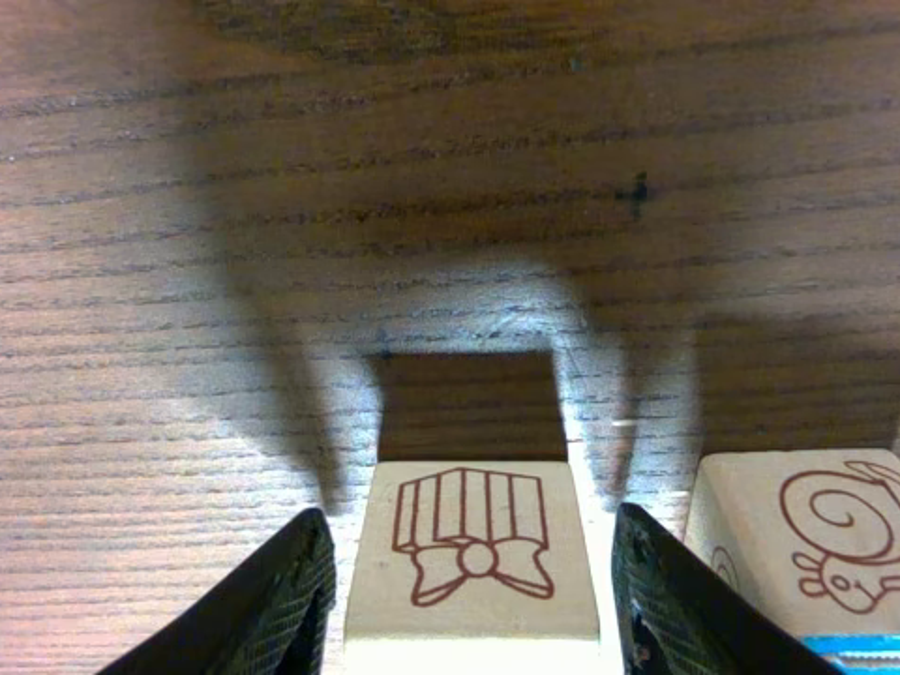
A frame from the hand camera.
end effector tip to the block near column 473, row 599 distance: 2.1 centimeters
